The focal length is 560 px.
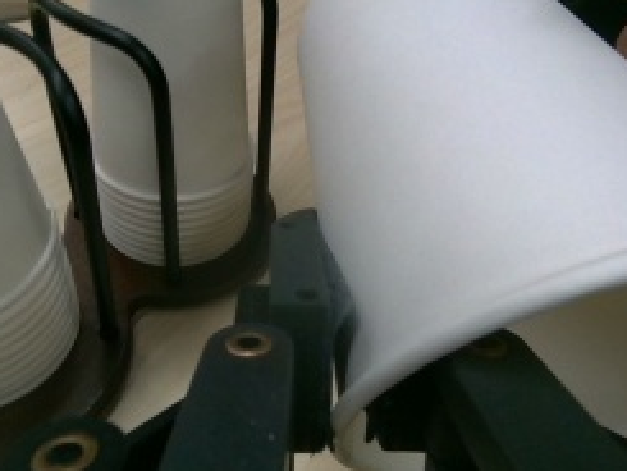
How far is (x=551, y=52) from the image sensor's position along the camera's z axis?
86 millimetres

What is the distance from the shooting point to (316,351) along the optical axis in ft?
0.254

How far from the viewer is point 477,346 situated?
0.235 feet

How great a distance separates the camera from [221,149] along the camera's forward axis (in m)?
0.229

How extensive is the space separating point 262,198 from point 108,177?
8.1 cm

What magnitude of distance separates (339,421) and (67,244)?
0.222m

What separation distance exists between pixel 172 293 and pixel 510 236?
203mm

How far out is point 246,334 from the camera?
71 millimetres

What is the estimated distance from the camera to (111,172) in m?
0.230

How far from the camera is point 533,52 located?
3.40 inches

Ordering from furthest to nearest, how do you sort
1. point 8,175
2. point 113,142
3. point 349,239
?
point 113,142 > point 8,175 > point 349,239

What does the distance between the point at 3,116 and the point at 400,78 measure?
0.417 feet

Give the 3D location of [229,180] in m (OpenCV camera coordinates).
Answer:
(-0.037, -0.024, 0.241)

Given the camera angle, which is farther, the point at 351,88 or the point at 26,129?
the point at 26,129

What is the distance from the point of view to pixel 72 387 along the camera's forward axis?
21.0cm

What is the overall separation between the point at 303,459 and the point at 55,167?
21.6 cm

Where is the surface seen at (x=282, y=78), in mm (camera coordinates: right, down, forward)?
(-24, -120, 418)

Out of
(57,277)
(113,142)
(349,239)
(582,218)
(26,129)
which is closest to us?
(582,218)

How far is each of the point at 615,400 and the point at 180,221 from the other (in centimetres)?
17.2

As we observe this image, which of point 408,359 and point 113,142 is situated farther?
point 113,142

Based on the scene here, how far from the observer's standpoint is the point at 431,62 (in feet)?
0.299

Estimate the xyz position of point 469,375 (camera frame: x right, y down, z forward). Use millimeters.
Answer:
(18, 16, 66)

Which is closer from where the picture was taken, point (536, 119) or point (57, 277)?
point (536, 119)
